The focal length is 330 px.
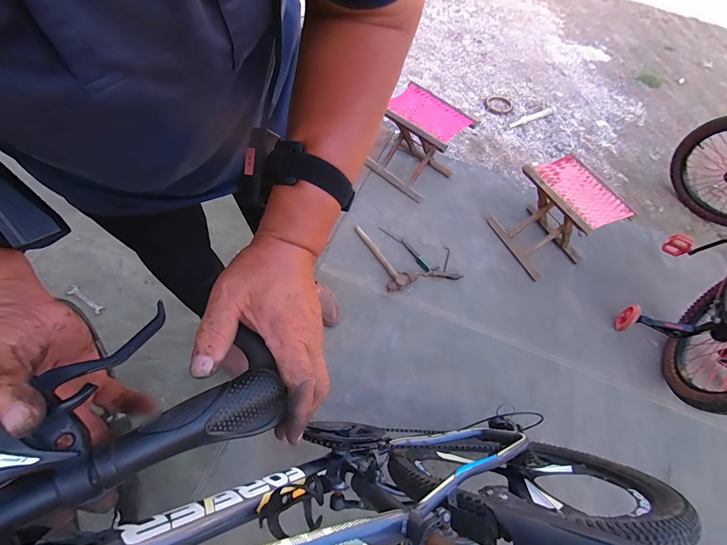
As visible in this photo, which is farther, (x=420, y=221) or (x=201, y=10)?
(x=420, y=221)

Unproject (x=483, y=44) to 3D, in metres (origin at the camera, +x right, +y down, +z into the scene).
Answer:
(0.821, -1.567, 2.274)

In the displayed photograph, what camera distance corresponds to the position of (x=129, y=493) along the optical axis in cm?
72.4

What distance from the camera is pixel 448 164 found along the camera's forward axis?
1599 mm

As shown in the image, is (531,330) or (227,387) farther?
(531,330)

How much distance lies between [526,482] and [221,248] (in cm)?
77.3

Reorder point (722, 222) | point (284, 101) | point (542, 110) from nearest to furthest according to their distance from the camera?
point (284, 101) → point (722, 222) → point (542, 110)

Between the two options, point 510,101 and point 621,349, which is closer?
point 621,349

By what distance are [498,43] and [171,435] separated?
2872 mm

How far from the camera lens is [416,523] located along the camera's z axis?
0.420m

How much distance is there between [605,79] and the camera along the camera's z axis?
2.193 metres

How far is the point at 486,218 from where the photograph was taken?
1.411m

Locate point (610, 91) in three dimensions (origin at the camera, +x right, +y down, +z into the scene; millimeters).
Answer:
(1556, -1144, 2101)

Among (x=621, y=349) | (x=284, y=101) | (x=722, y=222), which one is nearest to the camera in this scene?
(x=284, y=101)

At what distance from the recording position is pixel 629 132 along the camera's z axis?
1.914m

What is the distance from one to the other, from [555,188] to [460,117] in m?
0.452

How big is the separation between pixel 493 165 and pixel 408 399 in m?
1.221

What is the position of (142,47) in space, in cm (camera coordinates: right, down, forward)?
(-11.3, -11.5, 16.6)

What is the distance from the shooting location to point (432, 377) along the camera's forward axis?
103.7 centimetres

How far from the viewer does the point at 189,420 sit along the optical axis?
21.7 cm

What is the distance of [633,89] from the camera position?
2110mm

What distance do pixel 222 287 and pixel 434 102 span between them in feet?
4.374

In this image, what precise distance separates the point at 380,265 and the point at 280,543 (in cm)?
95.8
